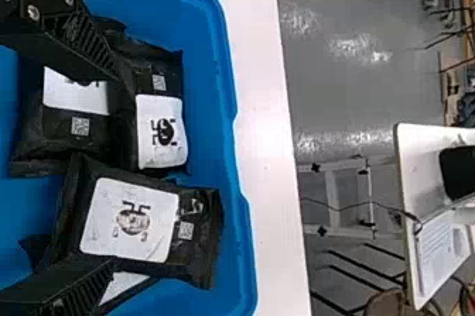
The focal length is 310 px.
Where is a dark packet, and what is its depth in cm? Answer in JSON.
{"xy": [133, 217], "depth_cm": 23.6}
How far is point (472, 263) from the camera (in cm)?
447.7
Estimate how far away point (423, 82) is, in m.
3.378
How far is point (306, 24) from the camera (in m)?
1.928
